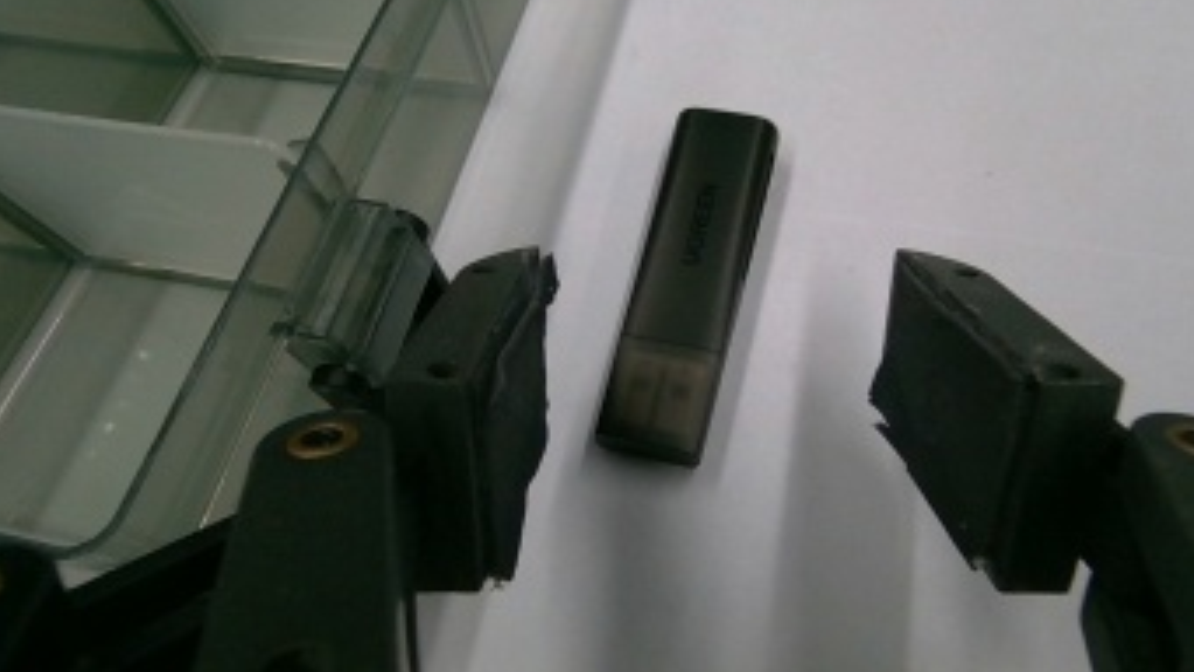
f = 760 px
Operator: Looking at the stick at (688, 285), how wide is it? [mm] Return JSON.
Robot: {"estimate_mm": 17}
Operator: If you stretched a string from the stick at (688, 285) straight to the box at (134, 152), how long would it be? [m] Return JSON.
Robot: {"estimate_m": 0.078}
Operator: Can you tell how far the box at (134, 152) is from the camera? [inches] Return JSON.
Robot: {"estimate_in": 3.9}
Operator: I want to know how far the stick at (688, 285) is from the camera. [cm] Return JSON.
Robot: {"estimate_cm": 12.1}
